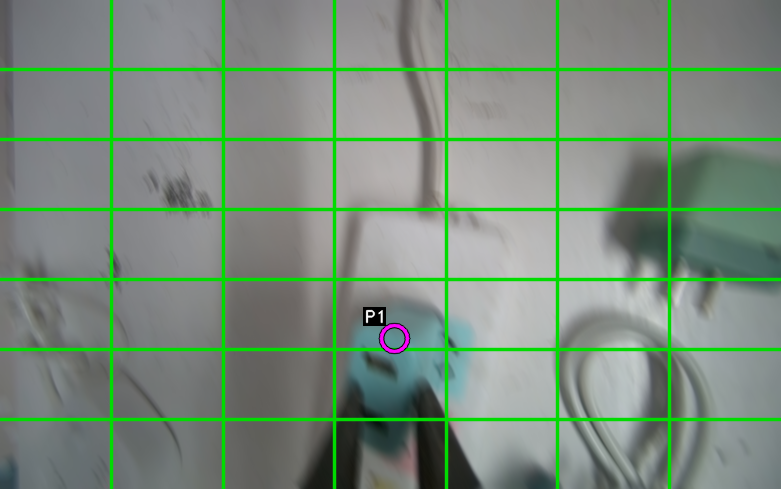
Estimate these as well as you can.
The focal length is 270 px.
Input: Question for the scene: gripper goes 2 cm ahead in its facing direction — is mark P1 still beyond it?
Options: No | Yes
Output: No
